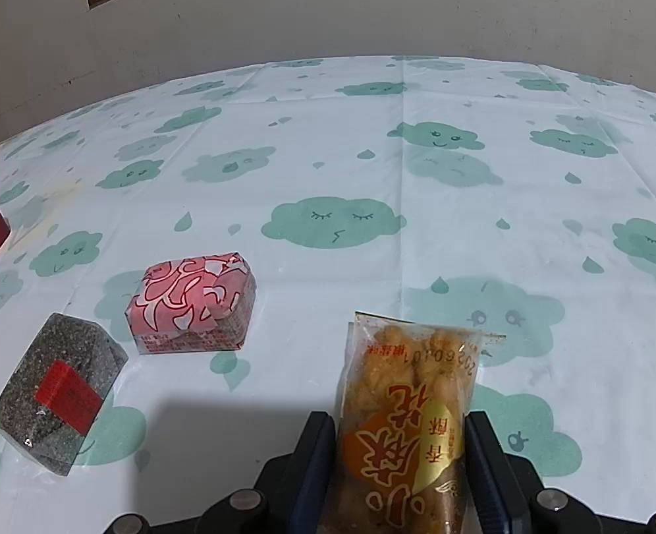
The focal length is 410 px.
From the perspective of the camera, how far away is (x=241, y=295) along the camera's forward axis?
0.502 feet

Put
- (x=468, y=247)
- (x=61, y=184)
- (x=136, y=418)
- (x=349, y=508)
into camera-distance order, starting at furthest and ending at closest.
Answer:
1. (x=61, y=184)
2. (x=468, y=247)
3. (x=136, y=418)
4. (x=349, y=508)

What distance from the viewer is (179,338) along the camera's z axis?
0.150m

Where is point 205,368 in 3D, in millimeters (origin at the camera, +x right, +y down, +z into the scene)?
(-49, 38, 150)

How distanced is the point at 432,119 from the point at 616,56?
1.052 m

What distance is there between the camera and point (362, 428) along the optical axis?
0.102 m

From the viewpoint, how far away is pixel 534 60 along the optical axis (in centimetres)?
93.1

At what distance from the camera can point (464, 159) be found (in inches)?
9.48

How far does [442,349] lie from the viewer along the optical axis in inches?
4.55

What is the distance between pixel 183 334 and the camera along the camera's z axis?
0.148m

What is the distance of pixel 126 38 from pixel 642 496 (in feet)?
4.864

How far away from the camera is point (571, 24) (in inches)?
32.59

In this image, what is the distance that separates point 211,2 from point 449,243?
1169 millimetres

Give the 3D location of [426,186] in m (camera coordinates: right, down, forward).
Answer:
(0.054, -0.046, 0.221)

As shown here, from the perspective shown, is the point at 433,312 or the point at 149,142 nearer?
the point at 433,312

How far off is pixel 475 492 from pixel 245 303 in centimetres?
11.0

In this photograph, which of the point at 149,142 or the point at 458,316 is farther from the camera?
the point at 149,142

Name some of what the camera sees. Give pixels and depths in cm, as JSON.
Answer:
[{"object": "red label", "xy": [56, 395], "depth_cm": 11.9}, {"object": "table", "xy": [533, 177], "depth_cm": 22.2}, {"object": "pink wrapped block", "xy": [191, 302], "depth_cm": 14.3}]
